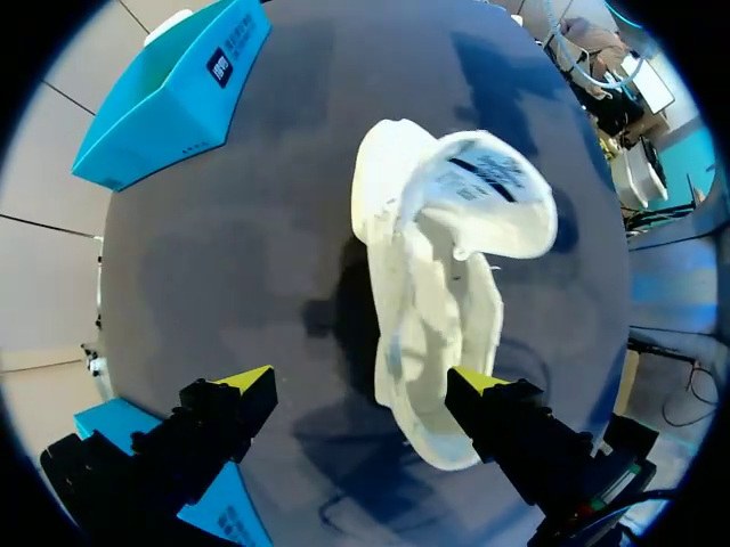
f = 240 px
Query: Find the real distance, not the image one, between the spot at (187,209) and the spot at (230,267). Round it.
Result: 0.12 meters
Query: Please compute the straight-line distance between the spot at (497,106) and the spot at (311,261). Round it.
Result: 0.34 meters
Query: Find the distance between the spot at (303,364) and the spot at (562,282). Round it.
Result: 0.32 meters
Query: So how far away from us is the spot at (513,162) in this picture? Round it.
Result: 0.07 meters
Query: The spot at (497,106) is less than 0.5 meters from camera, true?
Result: yep
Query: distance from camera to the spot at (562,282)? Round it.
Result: 0.22 meters
